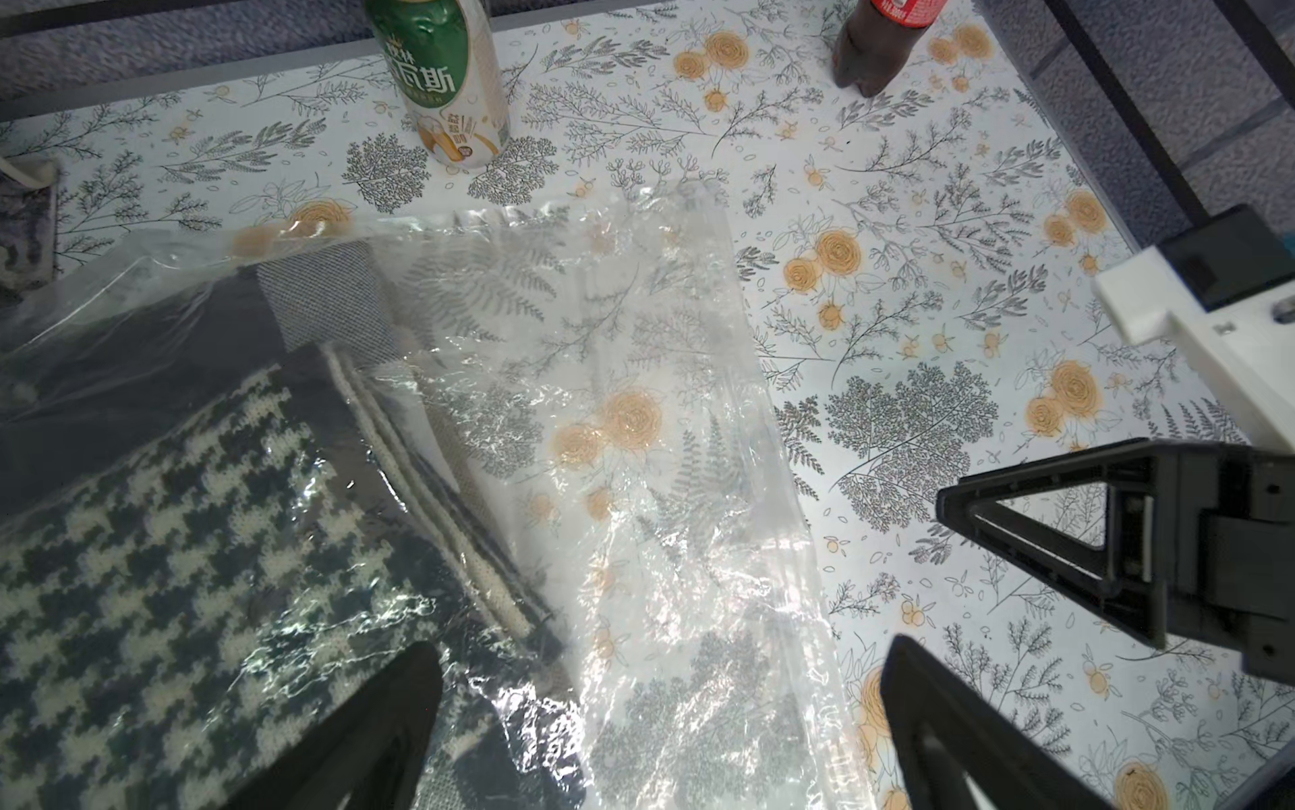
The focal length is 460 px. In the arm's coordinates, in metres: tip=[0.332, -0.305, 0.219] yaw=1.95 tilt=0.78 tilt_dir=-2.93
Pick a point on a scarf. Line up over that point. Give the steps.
Scarf: at (175, 547)
Spot straight below the gripper: (602, 588)
Offset right in the picture ≈ -0.171 m
Offset up in the picture ≈ 0.023 m
Picture right, in the arm's axes = (cos(yaw), sin(yaw)) = (cos(1.95), sin(1.95)) = (-0.370, 0.929)
Picture up, in the arm's axes = (-sin(yaw), cos(yaw)) = (-0.929, -0.370)
Move = offset right · picture right + offset up · picture up = -0.171 · (-0.370, 0.929) + 0.023 · (-0.929, -0.370) = (0.042, -0.167) m
Target = tip + move = (0.332, -0.305) + (0.042, -0.167) = (0.374, -0.472) m
Distance to move = √(0.042² + (-0.167)²) = 0.172 m
Already lined up (within 0.02 m)? 0.172 ≥ 0.02, so no
